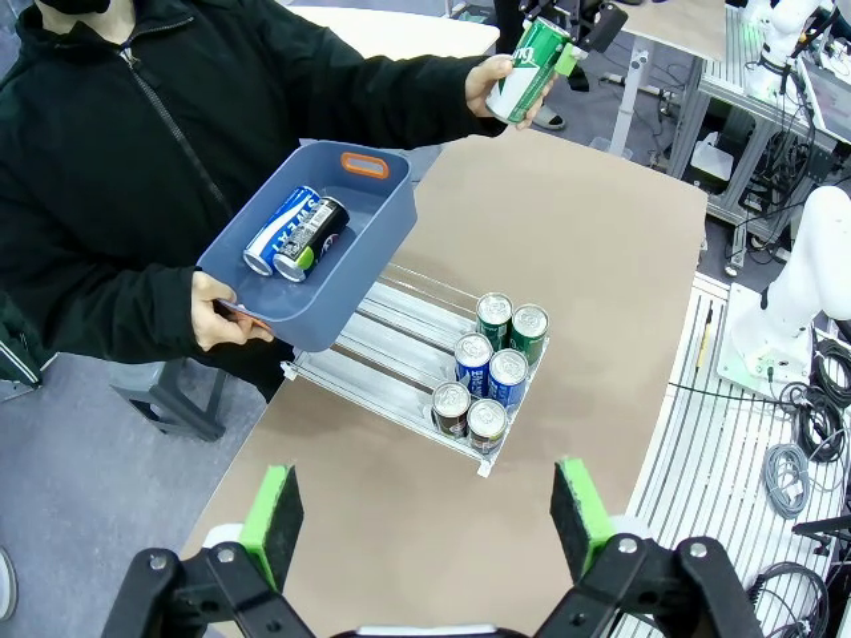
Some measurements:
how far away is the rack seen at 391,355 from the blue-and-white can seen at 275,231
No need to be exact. 0.30m
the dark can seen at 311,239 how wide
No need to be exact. 0.05m
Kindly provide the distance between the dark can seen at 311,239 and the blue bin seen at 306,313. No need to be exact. 0.13m
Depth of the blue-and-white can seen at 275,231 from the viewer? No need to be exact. 0.60m
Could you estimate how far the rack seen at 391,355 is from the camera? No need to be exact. 0.80m
